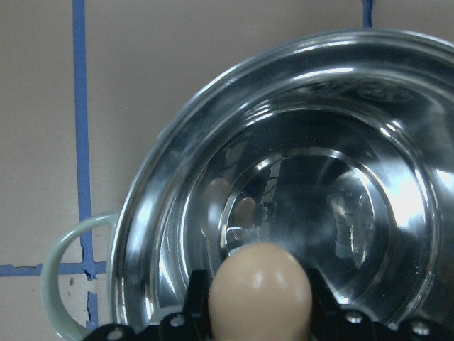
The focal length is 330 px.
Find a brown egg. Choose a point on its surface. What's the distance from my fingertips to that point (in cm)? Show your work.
Where the fingertips would meet: at (254, 289), depth ≈ 16.0 cm
Brown egg: at (260, 296), depth ≈ 13.9 cm
Forward = object depth - fingertip depth = 13.9 - 16.0 = -2.1 cm
Right of the fingertips ≈ 0.1 cm
Down from the fingertips ≈ -0.5 cm
Distance = √(forward² + right² + down²) = √((-2.1)² + 0.1² + (-0.5)²) = 2.2 cm
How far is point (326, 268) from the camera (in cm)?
24.9
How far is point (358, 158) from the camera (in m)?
0.243
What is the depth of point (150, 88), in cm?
27.4
